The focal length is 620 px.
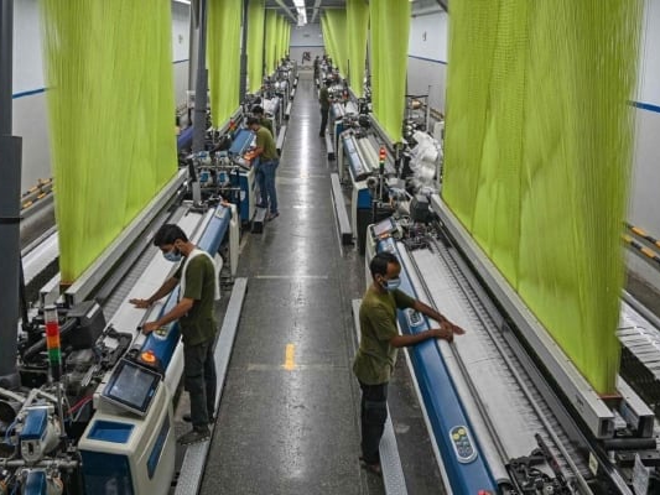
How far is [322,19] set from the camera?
104 ft

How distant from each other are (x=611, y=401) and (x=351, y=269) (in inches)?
230

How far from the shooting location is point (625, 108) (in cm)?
230

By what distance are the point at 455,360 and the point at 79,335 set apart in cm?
221

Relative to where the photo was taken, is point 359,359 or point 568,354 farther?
point 359,359

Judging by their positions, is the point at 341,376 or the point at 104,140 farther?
the point at 341,376

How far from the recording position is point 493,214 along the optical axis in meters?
4.17

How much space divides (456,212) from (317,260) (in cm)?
373

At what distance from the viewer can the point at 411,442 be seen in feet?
15.7

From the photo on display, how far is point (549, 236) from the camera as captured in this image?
3075mm

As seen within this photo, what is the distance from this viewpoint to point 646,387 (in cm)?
358

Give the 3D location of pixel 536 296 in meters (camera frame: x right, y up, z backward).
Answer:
(1.10, -0.26, -3.35)

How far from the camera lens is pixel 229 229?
23.6ft

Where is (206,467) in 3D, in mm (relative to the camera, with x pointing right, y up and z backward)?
(-902, -1599, -4442)

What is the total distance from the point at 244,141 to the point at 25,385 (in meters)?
8.71

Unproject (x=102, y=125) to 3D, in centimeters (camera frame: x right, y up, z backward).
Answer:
(-155, 83, -410)

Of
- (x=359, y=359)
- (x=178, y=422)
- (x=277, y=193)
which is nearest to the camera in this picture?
(x=359, y=359)

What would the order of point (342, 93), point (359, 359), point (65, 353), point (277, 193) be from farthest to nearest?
1. point (342, 93)
2. point (277, 193)
3. point (359, 359)
4. point (65, 353)

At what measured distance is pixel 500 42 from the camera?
3.83 metres

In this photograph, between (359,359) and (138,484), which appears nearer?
(138,484)

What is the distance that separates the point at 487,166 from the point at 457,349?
133 centimetres

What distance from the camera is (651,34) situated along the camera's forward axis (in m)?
7.88

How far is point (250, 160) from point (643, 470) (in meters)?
7.64
